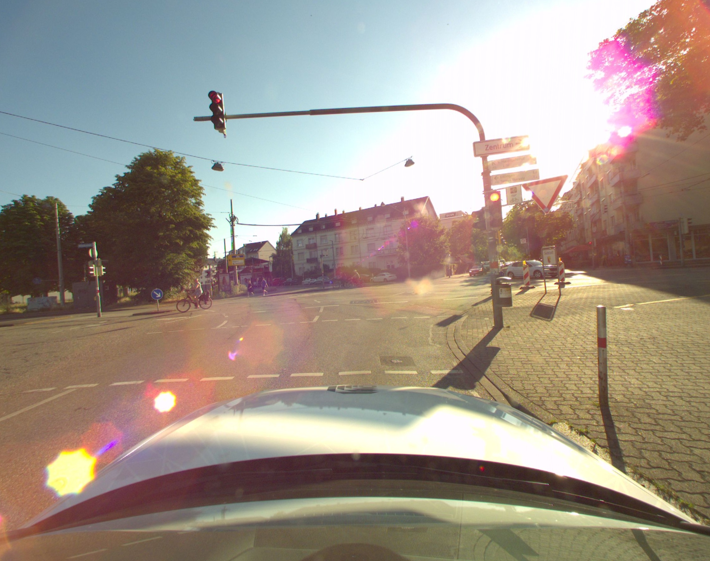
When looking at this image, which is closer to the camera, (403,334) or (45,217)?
(403,334)

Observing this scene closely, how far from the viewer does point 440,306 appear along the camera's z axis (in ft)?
37.4

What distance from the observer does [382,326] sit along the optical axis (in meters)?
8.11

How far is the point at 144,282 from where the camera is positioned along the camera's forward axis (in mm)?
30454

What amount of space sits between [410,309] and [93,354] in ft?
29.7

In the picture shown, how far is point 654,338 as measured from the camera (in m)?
5.03

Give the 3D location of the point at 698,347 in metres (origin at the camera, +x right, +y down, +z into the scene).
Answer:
(4.91, 0.94, 4.49)

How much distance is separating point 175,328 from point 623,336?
1160 cm

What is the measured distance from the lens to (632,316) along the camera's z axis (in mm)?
6766

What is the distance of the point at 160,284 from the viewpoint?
3021cm

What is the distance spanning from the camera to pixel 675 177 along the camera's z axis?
101 feet

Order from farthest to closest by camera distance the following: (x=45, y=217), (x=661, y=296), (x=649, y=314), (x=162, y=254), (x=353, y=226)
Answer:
(x=353, y=226) → (x=45, y=217) → (x=162, y=254) → (x=661, y=296) → (x=649, y=314)

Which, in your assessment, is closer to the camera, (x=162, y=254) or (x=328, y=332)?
(x=328, y=332)

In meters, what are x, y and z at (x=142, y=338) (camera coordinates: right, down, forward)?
(-6.13, 1.66, 8.57)

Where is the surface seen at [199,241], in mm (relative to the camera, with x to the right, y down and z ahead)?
(-17100, -4202, 32553)

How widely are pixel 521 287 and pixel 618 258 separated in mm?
27463

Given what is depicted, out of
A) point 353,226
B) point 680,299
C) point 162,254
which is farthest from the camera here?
point 353,226

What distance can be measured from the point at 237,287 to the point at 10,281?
2747cm

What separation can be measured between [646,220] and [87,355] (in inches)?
1776

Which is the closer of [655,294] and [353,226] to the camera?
[655,294]

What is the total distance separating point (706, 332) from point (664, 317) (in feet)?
4.53

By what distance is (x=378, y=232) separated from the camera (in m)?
69.1

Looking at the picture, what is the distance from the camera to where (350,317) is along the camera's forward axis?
32.3ft
